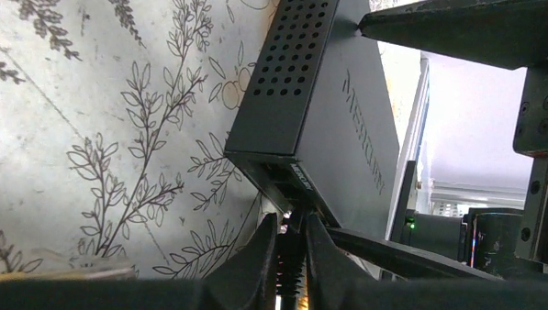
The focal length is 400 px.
I want to know how far the surface at 166,234 is from the camera. [inches]
Answer:
~4.2 inches
Estimate the camera's range to the surface at 169,138. [inches]
Answer:
~4.1 inches
Estimate the distance between the camera and the surface at 511,167. [inches]
Answer:
~27.5 inches
Please compare the surface at 328,198 and the surface at 148,234 and say which is nearer to the camera.
Answer:
the surface at 148,234
The surface at 242,229 or the surface at 258,237: which one is farther away from the camera?
Answer:
the surface at 242,229
